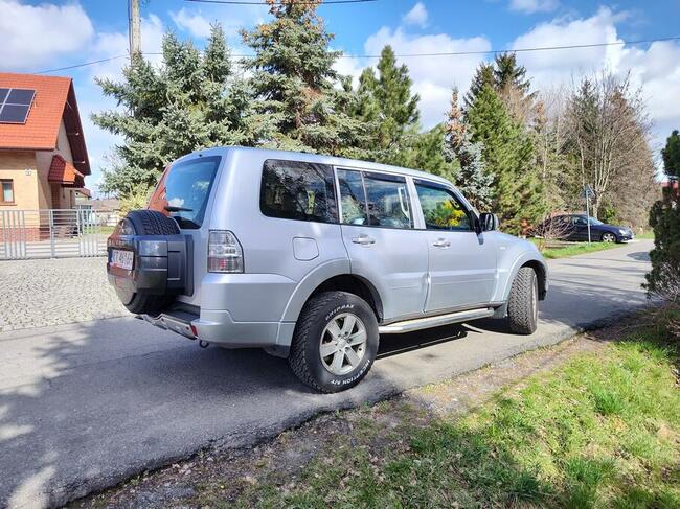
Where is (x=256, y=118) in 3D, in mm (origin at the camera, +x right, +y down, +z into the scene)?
(-2448, -4003, 13734)

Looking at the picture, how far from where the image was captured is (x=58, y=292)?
8.25 m

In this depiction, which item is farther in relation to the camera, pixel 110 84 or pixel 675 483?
pixel 110 84

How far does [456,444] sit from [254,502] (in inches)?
50.2

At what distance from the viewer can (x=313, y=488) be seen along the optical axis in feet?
8.06

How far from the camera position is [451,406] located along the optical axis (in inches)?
139

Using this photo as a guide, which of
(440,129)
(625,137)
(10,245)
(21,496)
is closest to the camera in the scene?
(21,496)

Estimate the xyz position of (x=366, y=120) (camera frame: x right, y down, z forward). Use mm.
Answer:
(897, -4501, 15688)

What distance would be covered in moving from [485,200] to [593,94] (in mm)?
17154

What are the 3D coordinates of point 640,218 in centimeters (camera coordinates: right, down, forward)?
(2165, -256, 3359)

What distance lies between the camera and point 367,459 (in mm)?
2750

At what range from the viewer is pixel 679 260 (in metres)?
4.92

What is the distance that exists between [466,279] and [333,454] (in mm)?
2571

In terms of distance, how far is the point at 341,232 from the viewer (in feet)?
12.3

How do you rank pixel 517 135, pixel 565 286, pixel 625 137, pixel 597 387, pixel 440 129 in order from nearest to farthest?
1. pixel 597 387
2. pixel 565 286
3. pixel 440 129
4. pixel 517 135
5. pixel 625 137

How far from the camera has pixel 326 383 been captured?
358 cm

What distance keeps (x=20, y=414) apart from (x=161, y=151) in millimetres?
10147

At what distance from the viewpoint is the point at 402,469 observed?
2.62 metres

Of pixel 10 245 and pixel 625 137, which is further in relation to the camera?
pixel 625 137

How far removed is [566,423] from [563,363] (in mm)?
1413

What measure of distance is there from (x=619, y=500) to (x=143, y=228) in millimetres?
3545

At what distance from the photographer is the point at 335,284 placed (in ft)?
12.6

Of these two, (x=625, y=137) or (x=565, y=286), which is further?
(x=625, y=137)
